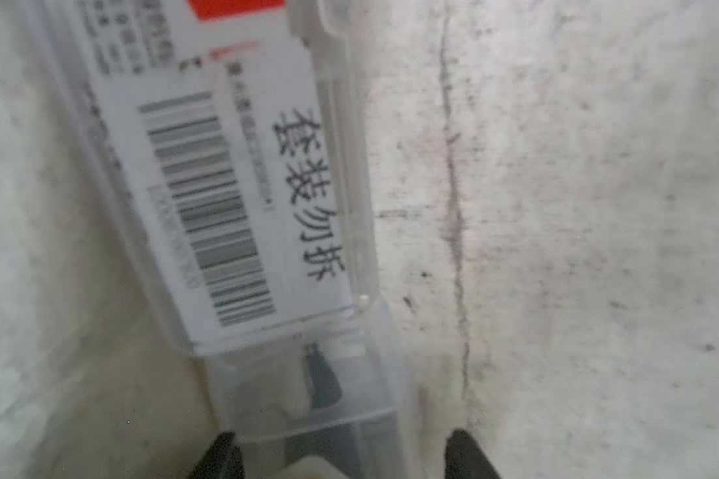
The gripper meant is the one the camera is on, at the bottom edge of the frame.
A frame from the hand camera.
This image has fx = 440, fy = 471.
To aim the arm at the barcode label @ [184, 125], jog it 2.4 centimetres to the left and 7.1 centimetres up.
